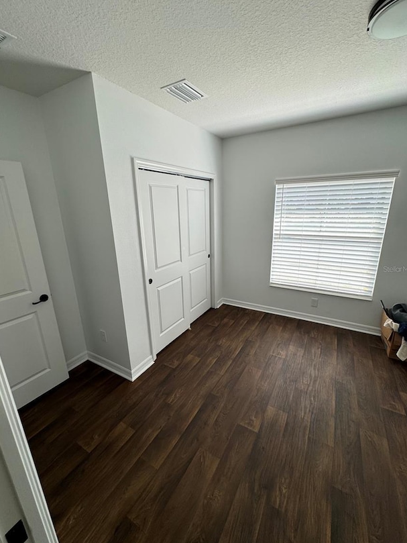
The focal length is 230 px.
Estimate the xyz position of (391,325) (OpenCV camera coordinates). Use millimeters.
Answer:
(2033, 582, 2454)

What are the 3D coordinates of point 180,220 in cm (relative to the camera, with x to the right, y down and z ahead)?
(-29, -63, 275)

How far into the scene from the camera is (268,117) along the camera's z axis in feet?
8.52

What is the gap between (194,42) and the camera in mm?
1338

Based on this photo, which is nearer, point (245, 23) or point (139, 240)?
point (245, 23)

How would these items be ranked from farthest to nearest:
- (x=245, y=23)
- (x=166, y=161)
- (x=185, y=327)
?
(x=185, y=327)
(x=166, y=161)
(x=245, y=23)

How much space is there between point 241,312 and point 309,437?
208 centimetres

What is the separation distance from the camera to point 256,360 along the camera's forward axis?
100 inches

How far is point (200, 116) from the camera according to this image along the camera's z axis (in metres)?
2.49

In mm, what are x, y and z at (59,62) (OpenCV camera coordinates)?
(-980, -1418, 1506)

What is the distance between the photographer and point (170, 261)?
2704mm

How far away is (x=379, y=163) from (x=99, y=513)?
3.88 meters

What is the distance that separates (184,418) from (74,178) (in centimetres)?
229

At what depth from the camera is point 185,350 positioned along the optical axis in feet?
9.02

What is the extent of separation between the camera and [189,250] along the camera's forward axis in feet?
9.96

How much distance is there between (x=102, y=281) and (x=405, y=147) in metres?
3.46

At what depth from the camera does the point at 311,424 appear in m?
1.82

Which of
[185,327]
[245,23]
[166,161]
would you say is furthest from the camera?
[185,327]

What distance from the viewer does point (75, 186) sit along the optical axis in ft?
6.66

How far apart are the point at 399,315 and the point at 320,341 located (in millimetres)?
866

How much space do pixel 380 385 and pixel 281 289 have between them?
1614 millimetres

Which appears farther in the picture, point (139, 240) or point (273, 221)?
point (273, 221)

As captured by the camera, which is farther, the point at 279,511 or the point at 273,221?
the point at 273,221
